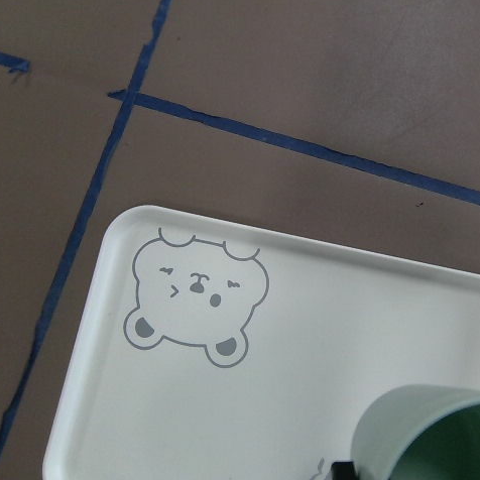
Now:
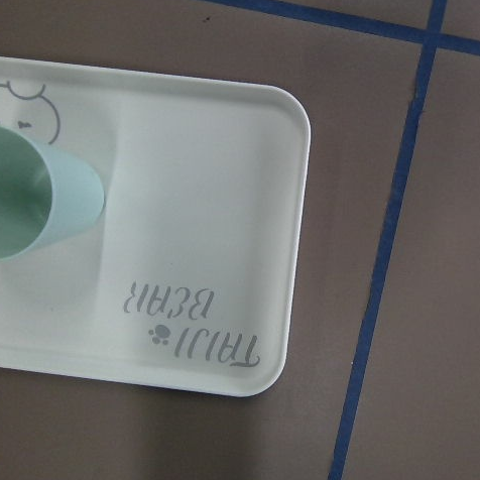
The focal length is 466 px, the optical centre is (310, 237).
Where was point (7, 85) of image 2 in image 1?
[223, 245]
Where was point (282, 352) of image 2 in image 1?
out of view
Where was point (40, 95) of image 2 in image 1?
[254, 258]
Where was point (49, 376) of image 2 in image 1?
out of view
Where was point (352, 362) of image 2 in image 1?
out of view
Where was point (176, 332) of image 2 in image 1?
out of view
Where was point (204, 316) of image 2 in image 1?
out of view
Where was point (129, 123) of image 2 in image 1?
[337, 294]
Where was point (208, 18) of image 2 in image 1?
[422, 204]
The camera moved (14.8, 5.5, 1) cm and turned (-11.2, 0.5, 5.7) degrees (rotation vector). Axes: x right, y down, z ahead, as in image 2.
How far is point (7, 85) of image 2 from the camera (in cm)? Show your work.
Match in image 1: (223, 245)
Lens distortion: small
Without the rotation = (223, 245) rotated by (11.2, -0.5, -5.7) degrees = (214, 162)
Disparity in x = 214 - 7 = 207 px
Pixels from centre = 214 - 310 = -96 px
Depth = (focal length * move right - pixels from centre * move ahead) / disparity = (466 * 14.8 - (-96) * 1) / 207 = (6896.8 - (-96)) / 207 = 6992.8 / 207 = 33.8 cm
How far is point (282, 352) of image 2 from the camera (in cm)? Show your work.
Match in image 1: out of view, so can't triangulate
Depth by eye ≈ 34.3 cm
